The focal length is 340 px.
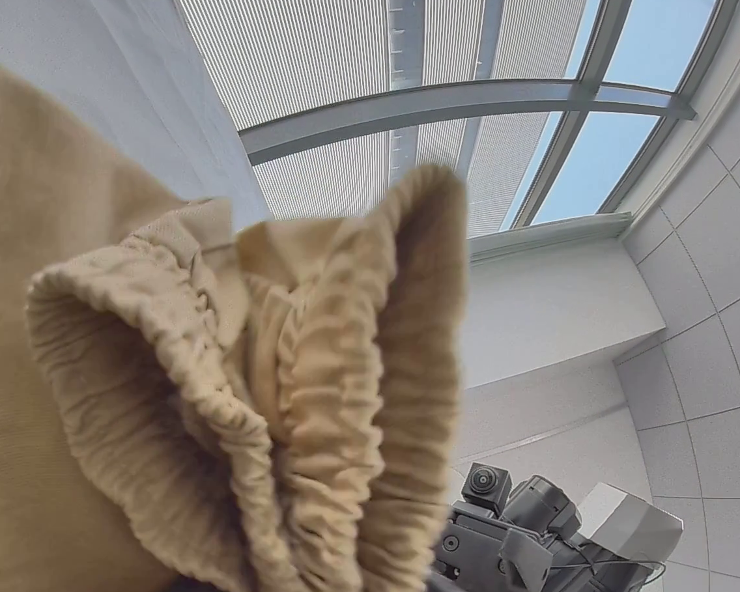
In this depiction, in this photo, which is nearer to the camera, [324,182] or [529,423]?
[324,182]

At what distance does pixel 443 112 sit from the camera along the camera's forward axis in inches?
53.86

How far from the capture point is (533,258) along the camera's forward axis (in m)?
2.369

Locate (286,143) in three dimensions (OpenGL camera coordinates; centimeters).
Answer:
(-30.0, 60.6, -127.4)

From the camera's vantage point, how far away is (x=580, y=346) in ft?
7.150

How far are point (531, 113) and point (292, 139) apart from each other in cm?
116.4

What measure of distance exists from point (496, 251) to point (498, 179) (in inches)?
20.71

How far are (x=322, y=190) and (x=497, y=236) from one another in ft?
4.063

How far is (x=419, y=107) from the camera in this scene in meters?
1.344

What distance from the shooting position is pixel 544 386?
270.9 centimetres

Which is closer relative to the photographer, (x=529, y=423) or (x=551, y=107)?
(x=551, y=107)

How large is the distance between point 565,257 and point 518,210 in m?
0.538

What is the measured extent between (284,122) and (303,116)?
7.6 centimetres

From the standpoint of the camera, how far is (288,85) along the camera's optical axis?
3.891 ft

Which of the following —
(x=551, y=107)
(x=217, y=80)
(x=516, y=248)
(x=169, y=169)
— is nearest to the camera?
(x=169, y=169)

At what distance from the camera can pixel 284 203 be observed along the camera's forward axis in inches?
61.41

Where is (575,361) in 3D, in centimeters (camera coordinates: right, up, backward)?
(150.0, -40.8, -229.4)

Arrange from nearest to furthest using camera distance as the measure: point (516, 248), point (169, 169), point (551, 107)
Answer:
point (169, 169)
point (551, 107)
point (516, 248)

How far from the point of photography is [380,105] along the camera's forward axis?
4.394 feet

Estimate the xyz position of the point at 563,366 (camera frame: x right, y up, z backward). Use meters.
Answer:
(1.414, -0.450, -2.305)

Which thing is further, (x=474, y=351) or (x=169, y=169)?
(x=474, y=351)

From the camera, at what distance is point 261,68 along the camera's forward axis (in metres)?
1.083

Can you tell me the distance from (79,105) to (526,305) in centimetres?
241.1
